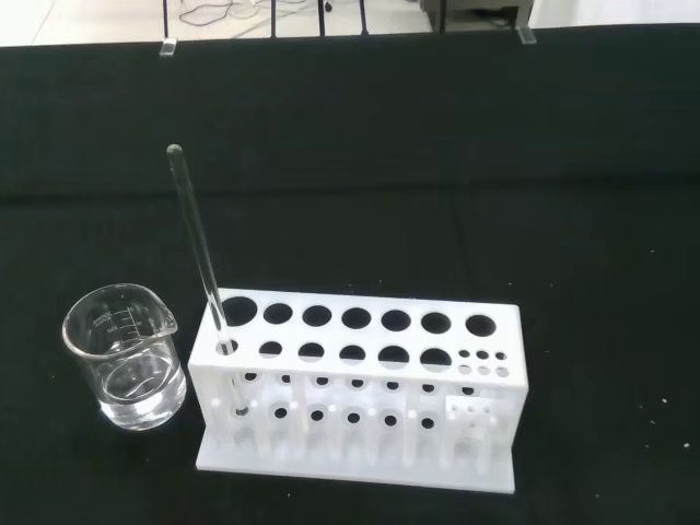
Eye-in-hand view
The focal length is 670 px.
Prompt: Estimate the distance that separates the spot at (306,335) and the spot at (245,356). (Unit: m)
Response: 0.044 m

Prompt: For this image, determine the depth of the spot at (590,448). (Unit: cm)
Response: 50.4 cm

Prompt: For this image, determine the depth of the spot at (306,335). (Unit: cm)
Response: 46.8 cm

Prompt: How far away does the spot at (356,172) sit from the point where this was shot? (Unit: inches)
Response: 29.0 in

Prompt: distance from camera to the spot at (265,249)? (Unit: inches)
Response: 25.7 in

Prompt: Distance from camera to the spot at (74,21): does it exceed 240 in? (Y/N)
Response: N

